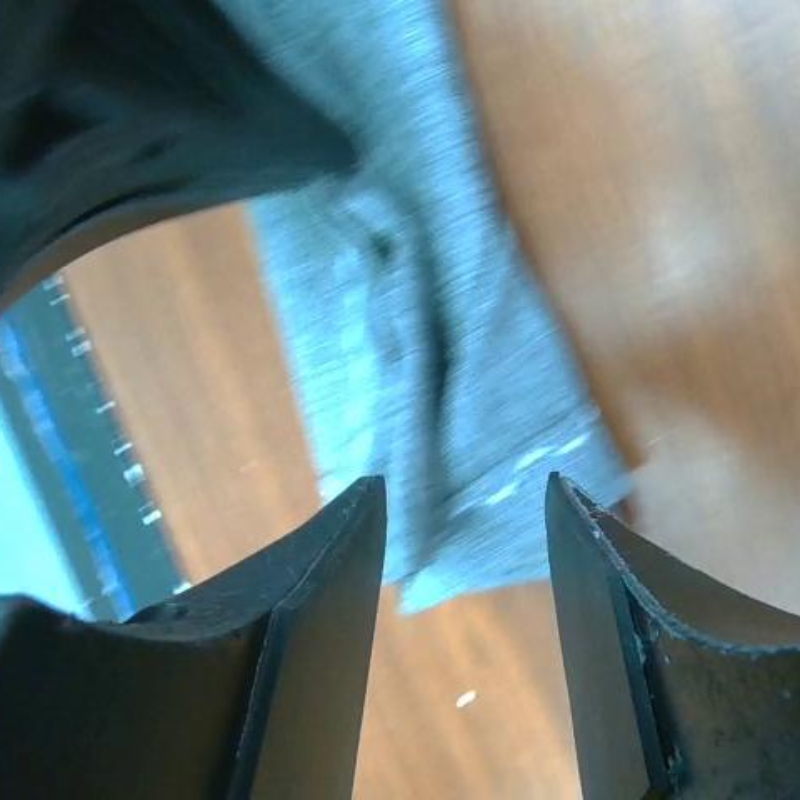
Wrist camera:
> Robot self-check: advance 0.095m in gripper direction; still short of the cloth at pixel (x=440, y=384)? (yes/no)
no
